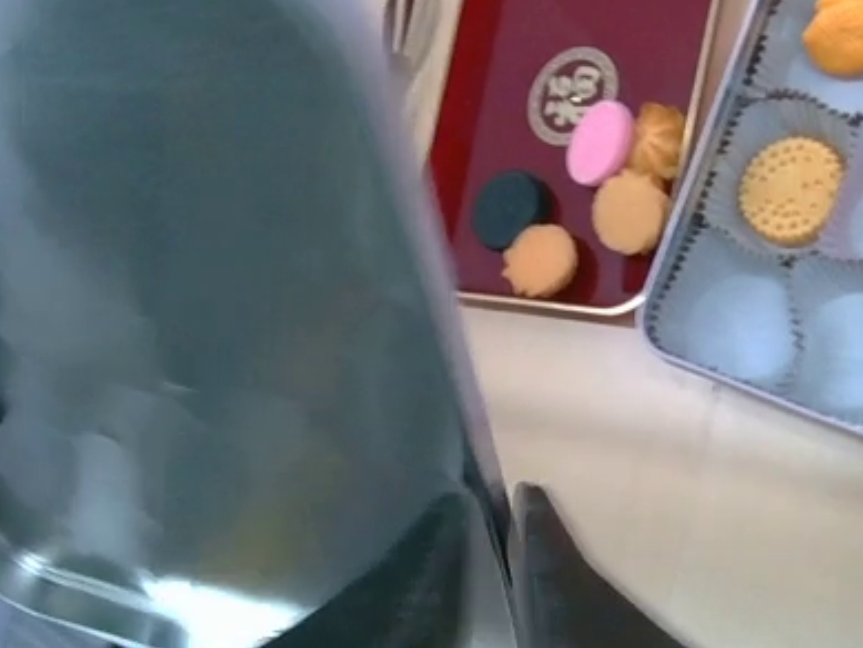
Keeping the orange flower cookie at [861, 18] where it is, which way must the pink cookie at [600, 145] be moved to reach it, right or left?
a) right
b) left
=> a)
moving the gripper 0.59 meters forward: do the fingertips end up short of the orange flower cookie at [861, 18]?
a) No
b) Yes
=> a)
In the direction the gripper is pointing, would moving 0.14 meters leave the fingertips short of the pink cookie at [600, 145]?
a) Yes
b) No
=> a)
